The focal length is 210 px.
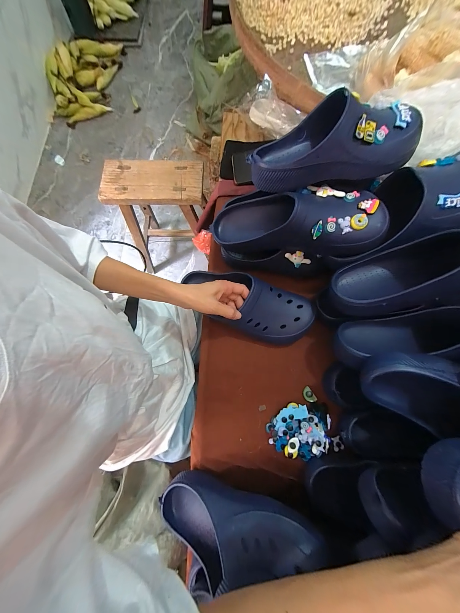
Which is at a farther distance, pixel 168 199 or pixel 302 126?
pixel 168 199

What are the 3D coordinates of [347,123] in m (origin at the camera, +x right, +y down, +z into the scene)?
(0.161, -0.250, 0.291)

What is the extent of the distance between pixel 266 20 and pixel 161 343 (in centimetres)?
102.4

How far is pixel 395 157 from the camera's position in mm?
317

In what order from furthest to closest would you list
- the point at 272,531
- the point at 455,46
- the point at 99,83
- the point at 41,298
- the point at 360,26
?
the point at 99,83, the point at 360,26, the point at 455,46, the point at 272,531, the point at 41,298

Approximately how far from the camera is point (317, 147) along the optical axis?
0.30 m

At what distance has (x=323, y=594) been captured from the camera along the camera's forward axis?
0.17 meters

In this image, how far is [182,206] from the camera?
0.78 m

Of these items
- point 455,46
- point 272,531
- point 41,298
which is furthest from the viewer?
point 455,46

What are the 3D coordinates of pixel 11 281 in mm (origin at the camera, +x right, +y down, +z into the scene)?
(-185, -22, 181)

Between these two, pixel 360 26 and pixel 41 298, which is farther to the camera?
pixel 360 26

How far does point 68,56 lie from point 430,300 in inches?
114.50

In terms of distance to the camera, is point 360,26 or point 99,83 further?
point 99,83

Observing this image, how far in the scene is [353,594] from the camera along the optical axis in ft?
0.52

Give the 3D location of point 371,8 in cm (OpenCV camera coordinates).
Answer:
(42.3, -89.1, 63.7)

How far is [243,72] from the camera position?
1131mm

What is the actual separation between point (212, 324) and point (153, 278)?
0.543 ft

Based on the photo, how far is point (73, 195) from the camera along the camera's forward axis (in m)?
1.41

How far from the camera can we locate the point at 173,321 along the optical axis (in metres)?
0.52

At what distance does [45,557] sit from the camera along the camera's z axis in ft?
0.62

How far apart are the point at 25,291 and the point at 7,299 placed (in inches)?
0.73

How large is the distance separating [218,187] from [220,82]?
1.11m

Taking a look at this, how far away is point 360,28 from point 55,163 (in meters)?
1.87
